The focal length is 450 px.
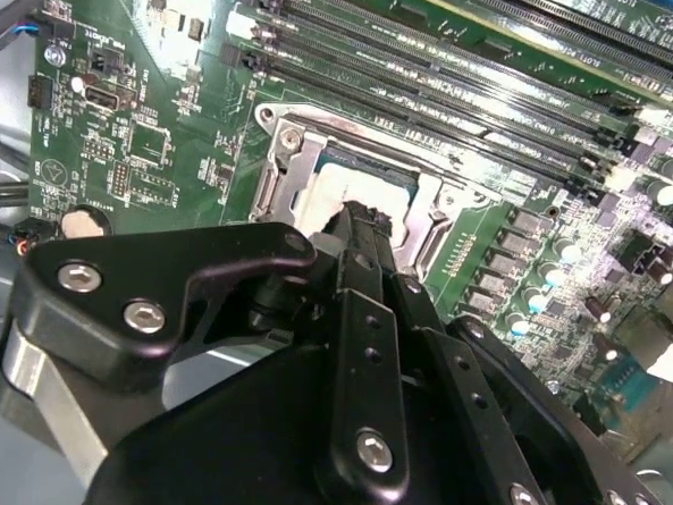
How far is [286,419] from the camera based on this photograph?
69 mm

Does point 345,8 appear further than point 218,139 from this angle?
No

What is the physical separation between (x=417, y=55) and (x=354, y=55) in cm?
2.3

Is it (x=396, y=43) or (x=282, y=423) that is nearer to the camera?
(x=282, y=423)

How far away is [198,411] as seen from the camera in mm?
63

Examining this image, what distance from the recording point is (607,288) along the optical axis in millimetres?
205

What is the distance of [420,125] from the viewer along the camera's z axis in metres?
0.178

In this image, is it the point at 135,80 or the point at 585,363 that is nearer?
the point at 135,80

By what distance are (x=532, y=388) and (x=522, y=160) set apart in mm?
107

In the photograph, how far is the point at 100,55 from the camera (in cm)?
17.5

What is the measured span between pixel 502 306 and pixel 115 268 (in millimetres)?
181

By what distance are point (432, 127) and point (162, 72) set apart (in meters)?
0.110

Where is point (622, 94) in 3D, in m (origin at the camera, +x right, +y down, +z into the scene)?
(0.106, -0.058, 0.167)

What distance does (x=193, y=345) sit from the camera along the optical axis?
0.092 metres

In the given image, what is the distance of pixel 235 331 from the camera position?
0.340ft

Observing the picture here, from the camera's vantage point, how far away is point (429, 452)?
7.5cm

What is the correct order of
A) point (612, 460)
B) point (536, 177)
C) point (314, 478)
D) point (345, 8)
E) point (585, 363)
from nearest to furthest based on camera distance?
point (314, 478)
point (612, 460)
point (345, 8)
point (536, 177)
point (585, 363)

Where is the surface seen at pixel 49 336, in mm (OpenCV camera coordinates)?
(-42, 12, 65)

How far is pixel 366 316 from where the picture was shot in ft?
0.305

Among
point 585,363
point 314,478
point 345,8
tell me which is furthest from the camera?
point 585,363

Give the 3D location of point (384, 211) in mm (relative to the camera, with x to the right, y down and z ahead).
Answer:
(20, -17, 188)

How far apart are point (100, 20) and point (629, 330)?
260 mm

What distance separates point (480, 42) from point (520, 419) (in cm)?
12.9
